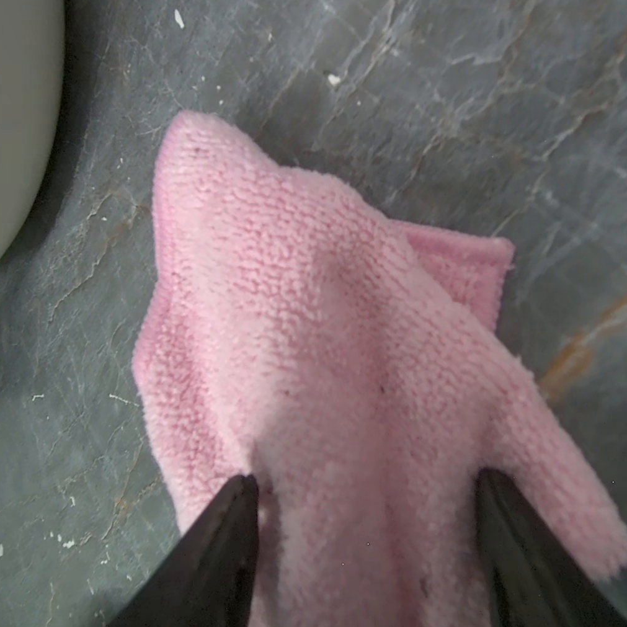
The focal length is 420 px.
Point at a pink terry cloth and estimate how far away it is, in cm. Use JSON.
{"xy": [327, 373], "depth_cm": 9.2}
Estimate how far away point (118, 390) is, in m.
0.189
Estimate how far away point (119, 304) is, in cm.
18.7
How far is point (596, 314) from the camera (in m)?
0.089
